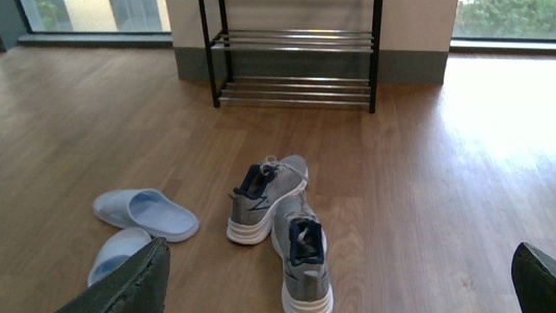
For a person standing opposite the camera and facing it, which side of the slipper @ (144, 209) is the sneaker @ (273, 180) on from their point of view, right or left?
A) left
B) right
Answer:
A
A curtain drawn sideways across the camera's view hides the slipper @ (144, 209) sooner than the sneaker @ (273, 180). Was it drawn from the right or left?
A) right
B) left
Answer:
B
